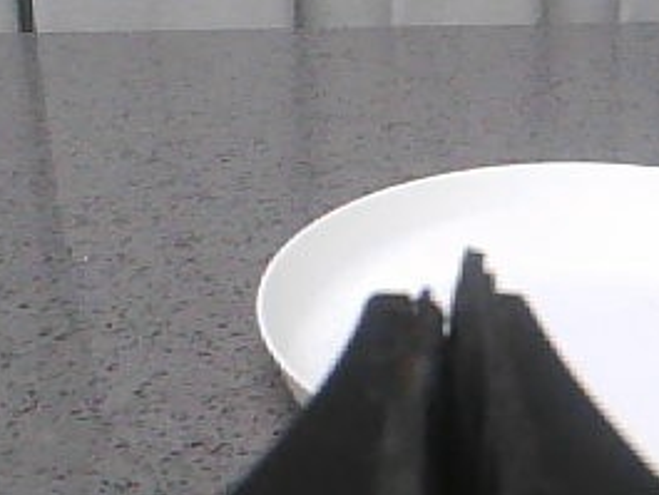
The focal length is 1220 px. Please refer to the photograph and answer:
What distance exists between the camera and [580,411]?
94 millimetres

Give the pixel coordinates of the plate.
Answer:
(650, 309)

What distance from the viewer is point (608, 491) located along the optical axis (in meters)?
0.083

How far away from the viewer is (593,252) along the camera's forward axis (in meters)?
0.400

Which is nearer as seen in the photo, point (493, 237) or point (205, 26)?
point (493, 237)

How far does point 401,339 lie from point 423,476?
25 mm

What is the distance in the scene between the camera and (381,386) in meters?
0.103

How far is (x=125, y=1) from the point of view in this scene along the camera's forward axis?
2.331 feet

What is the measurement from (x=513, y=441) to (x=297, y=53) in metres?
0.593

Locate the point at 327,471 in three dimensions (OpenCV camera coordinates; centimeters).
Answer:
(0.0, 1.5, 8.8)

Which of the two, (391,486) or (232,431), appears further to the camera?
(232,431)

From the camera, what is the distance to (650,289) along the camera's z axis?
1.237 feet

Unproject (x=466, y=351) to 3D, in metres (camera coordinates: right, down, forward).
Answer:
(0.013, 0.010, 0.115)

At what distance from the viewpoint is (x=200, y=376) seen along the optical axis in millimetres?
347

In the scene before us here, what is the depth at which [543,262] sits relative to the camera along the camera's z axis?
0.396 meters

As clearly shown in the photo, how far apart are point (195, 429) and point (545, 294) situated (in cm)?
11.8

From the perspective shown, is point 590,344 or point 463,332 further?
point 590,344

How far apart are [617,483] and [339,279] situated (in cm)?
29.3
